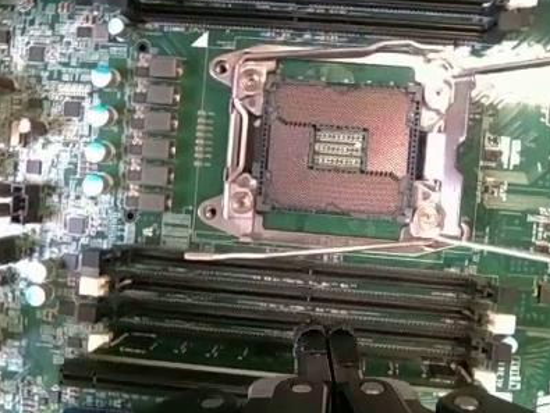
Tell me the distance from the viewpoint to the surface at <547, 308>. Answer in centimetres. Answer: 20.4 centimetres.
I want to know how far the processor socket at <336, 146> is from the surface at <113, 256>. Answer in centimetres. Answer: 9.2 centimetres.
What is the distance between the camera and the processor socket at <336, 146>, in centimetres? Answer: 20.6 centimetres.
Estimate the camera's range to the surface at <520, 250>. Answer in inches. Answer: 8.1 inches.
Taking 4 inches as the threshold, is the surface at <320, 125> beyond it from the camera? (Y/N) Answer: Y.
